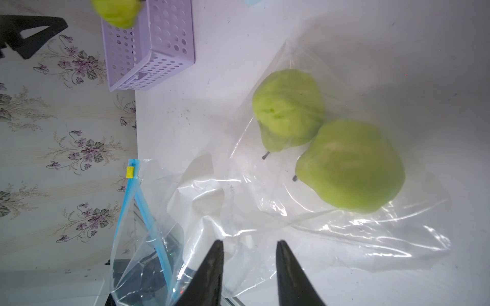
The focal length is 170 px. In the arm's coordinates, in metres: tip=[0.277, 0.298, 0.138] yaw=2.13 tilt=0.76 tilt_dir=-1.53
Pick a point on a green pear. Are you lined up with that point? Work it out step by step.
Green pear: pixel (349, 166)
Spot straight below the gripper: (320, 189)
Gap right in the picture ≈ 0.036 m
Gap up in the picture ≈ 0.038 m
Picture right, in the arm's axes = (cos(yaw), sin(yaw)) = (cos(2.13), sin(2.13)) = (-0.531, 0.848)
Picture up, in the arm's axes = (-sin(yaw), cos(yaw)) = (-0.848, -0.531)
Move = gap right × picture right + gap up × picture up = 0.036 × (-0.531, 0.848) + 0.038 × (-0.848, -0.531) = (-0.051, 0.010) m
Goal = tip + move = (0.277, 0.298) + (-0.051, 0.010) = (0.226, 0.308) m
Length of the move = √((-0.051)² + 0.010²) = 0.052 m
Lined up (within 0.02 m)? 0.052 ≥ 0.02, so no
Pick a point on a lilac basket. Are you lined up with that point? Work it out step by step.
Lilac basket: pixel (150, 50)
Spot straight below the gripper: (320, 189)
Gap right in the picture ≈ -0.228 m
Gap up in the picture ≈ 0.175 m
Picture right, in the arm's axes = (cos(yaw), sin(yaw)) = (cos(2.13), sin(2.13)) = (-0.531, 0.848)
Picture up, in the arm's axes = (-sin(yaw), cos(yaw)) = (-0.848, -0.531)
Move = gap right × picture right + gap up × picture up = -0.228 × (-0.531, 0.848) + 0.175 × (-0.848, -0.531) = (-0.027, -0.286) m
Goal = tip + move = (0.277, 0.298) + (-0.027, -0.286) = (0.250, 0.012) m
Length of the move = √((-0.027)² + (-0.286)²) = 0.287 m
Lined up (within 0.02 m)? 0.287 ≥ 0.02, so no
